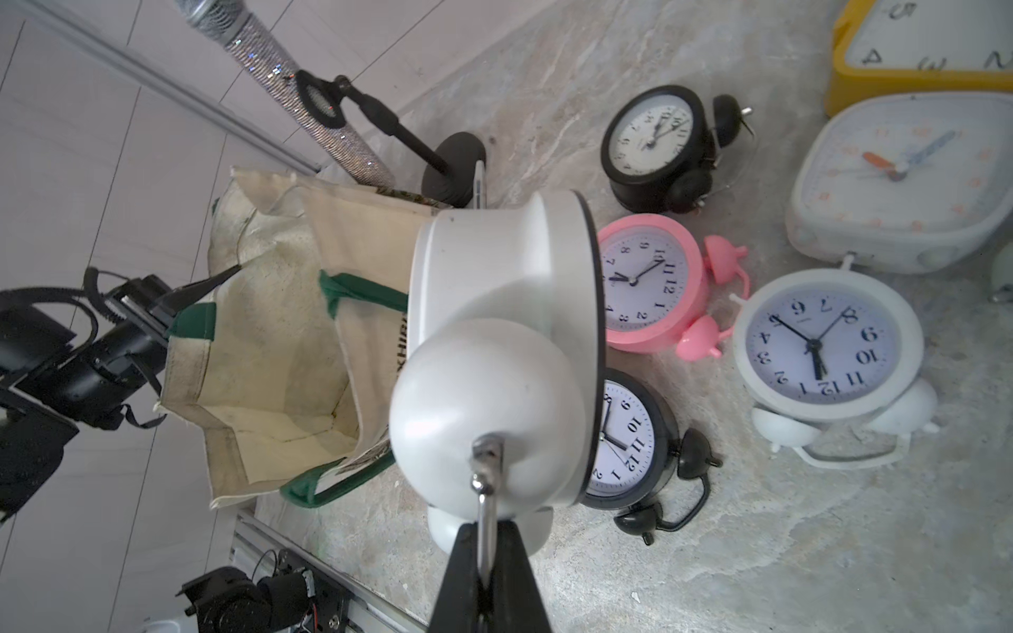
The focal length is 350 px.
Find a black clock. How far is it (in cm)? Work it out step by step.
Location: (659, 146)
Edge pixels: (612, 119), (713, 169)
Span in the image = √((713 - 612)² + (169 - 119)²) = 113 px
Real span ≈ 9.6 cm
Distance = focal length · real span / span in the image = 350 · 9.6 / 113 = 29.7 cm
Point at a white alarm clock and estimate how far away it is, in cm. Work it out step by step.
Location: (902, 194)
Edge pixels: (899, 95), (899, 271)
Span in the image = 271 - 95 = 176 px
Real span ≈ 10.3 cm
Distance = focal length · real span / span in the image = 350 · 10.3 / 176 = 20.5 cm
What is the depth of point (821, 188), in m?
0.230
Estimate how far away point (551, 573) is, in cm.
32.2
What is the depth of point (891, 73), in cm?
22.2
